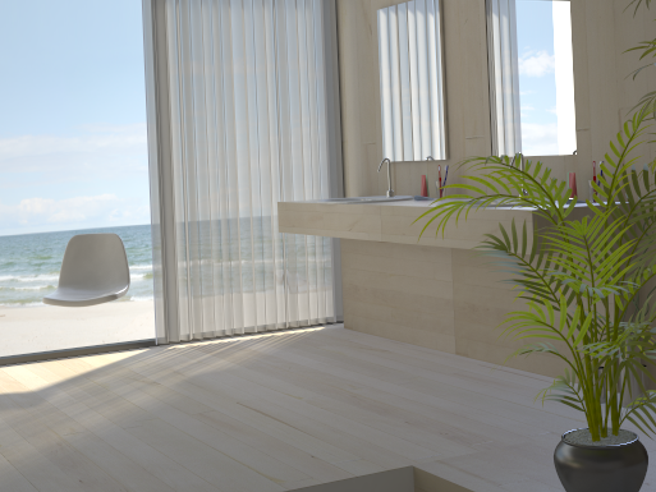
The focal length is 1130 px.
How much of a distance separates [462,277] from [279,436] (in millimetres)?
1691

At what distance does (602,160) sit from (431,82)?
139 centimetres

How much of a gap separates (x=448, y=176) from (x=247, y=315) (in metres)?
1.51

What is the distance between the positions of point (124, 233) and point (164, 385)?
448 inches

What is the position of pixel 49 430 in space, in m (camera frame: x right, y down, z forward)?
(-1.08, 0.71, 4.55)

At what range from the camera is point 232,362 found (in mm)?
5842

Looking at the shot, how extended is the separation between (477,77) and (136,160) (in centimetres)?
1141

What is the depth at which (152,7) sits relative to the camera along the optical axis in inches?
245

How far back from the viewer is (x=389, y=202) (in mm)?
5741

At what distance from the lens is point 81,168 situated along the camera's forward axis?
16247mm

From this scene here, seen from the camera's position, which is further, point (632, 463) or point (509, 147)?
point (509, 147)

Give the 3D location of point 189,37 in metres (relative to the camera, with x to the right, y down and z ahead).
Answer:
(-0.77, -1.17, 6.32)

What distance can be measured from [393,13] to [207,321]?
202 centimetres

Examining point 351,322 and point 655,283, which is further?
point 351,322

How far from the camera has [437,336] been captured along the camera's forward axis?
19.2 ft

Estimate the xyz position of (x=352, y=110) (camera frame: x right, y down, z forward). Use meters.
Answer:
(0.15, -0.82, 6.78)

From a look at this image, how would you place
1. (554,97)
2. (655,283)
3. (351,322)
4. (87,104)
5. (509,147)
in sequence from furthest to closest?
1. (87,104)
2. (351,322)
3. (509,147)
4. (554,97)
5. (655,283)

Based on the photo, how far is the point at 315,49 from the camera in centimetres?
674

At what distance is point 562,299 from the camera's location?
296 centimetres

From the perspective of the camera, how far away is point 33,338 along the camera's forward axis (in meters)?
16.2

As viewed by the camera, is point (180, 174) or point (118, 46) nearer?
point (180, 174)

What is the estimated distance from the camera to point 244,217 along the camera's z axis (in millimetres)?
6563

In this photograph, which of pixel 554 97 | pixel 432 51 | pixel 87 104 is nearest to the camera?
pixel 554 97
